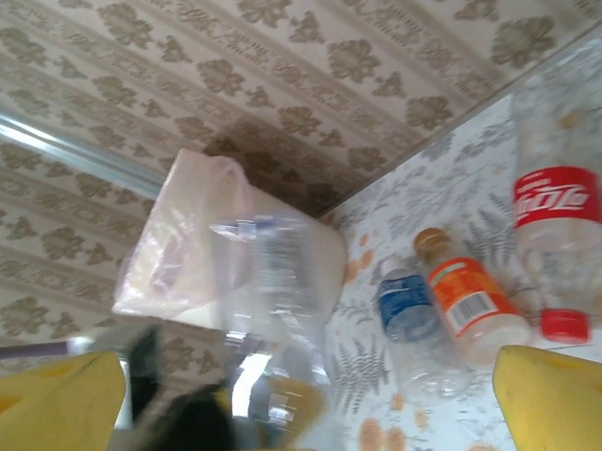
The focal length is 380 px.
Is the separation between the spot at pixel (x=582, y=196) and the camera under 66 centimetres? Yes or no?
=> Yes
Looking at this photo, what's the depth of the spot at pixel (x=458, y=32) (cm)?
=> 42.2 centimetres
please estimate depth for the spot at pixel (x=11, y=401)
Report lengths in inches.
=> 2.8 inches
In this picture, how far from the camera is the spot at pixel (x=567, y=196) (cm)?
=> 27.2 centimetres
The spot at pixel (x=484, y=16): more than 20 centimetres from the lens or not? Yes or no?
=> Yes
